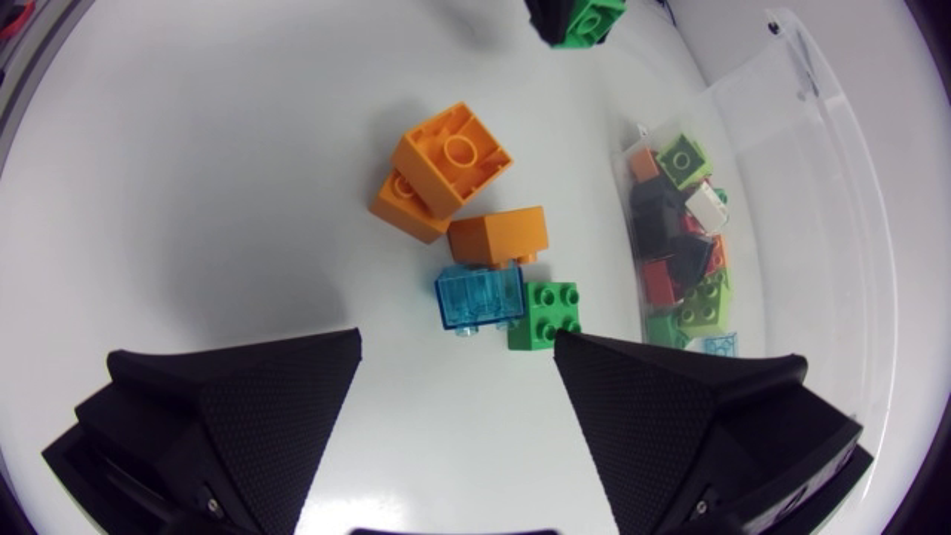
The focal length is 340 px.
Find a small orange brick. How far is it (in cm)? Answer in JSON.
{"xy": [498, 235], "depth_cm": 13.2}
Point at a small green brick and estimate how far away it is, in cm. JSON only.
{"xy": [546, 315], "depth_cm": 15.2}
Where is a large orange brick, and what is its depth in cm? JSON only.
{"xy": [448, 161], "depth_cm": 11.5}
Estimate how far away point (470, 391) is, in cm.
14.7
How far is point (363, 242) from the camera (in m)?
0.140
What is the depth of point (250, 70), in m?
0.128
